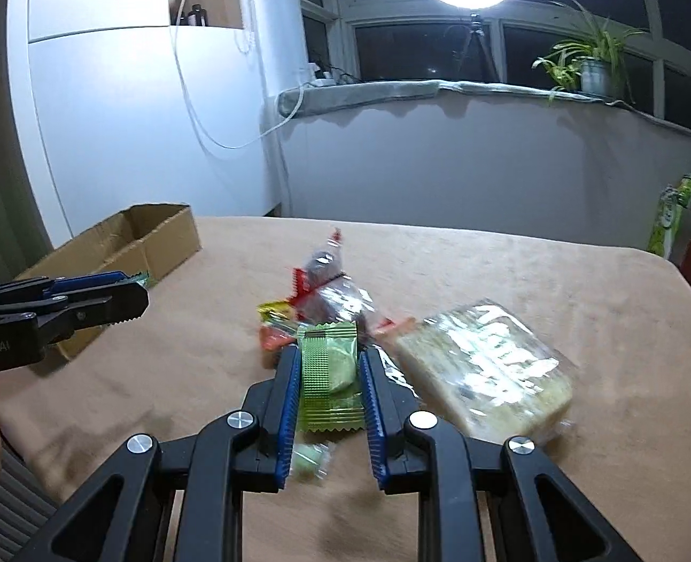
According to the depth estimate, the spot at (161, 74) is 45.4 centimetres from the camera.
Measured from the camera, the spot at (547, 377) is 15.3 centimetres away.
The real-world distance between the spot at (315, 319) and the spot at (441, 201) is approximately 64.2 centimetres.
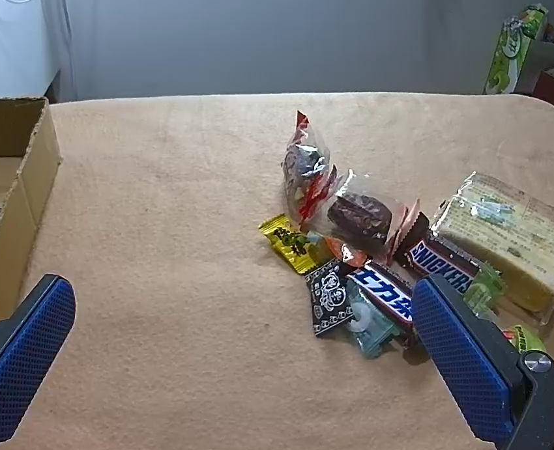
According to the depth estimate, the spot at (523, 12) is 81.3 centimetres from the camera.
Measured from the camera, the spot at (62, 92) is 76.9 centimetres away.
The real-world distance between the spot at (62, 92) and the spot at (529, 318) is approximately 92.0 centimetres.
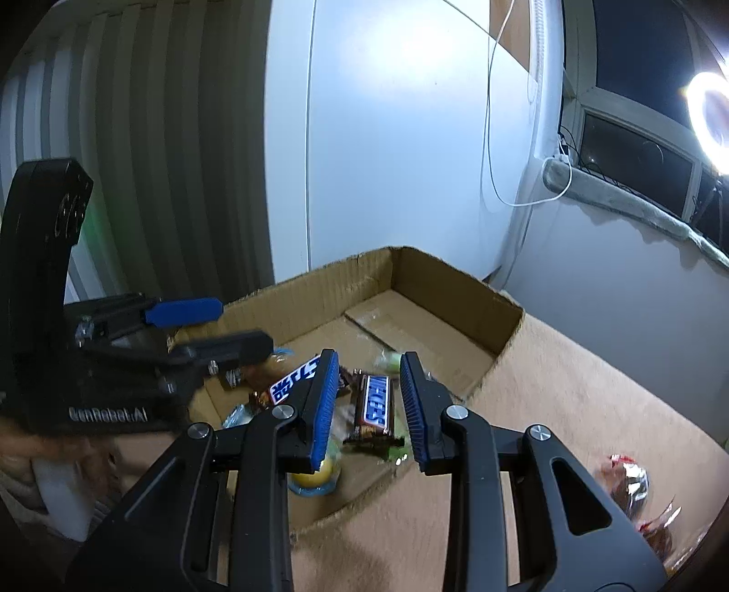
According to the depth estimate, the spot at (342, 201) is 25.2 centimetres from the camera.
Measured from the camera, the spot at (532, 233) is 62.9 centimetres away.
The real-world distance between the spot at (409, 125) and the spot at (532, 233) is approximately 53.1 centimetres.
